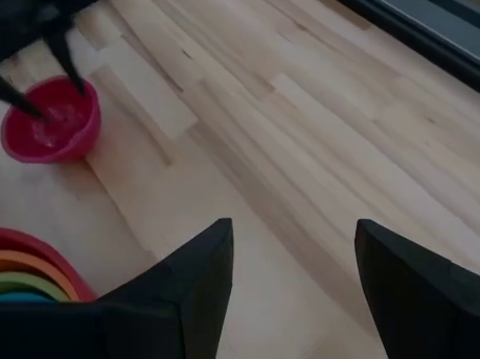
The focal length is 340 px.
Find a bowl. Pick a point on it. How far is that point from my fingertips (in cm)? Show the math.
Where the fingertips would meet: pixel (295, 231), depth: about 10.9 cm
Bowl: pixel (52, 140), depth: about 41.8 cm
Ahead = object depth - fingertip depth = 41.8 - 10.9 = 30.9 cm
Right of the fingertips: about -27.0 cm
Down from the fingertips: about -5.9 cm
Straight-line distance = sqrt(ahead^2 + right^2 + down^2) = sqrt(30.9^2 + (-27.0)^2 + (-5.9)^2) = 41.5 cm
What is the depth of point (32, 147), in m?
0.399
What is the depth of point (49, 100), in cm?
41.8
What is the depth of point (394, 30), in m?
0.421
